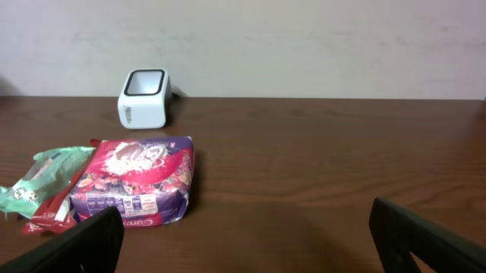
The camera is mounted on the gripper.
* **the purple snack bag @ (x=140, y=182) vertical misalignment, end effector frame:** 4 in down
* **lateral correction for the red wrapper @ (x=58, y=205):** Left
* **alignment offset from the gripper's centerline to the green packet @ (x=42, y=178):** 10 in to the left and 4 in down
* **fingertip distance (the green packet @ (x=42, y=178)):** 13 in
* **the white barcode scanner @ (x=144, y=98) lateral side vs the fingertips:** Left
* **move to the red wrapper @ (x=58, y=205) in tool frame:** 8 in to the left, 5 in down and 6 in forward
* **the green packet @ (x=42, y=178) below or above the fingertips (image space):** Above
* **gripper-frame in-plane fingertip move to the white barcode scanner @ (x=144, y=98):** 7 in to the left and 2 in down
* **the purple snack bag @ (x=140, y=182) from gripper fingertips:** 8 in
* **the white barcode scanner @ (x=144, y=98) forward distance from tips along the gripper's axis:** 15 in
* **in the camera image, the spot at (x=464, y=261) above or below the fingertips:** Below
